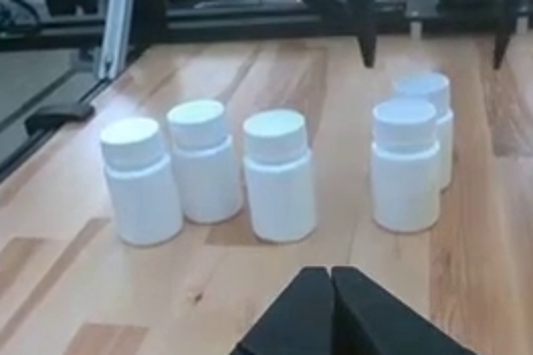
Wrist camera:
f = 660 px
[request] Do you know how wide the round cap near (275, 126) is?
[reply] roughly 0.034 m
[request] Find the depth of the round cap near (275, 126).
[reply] roughly 0.365 m
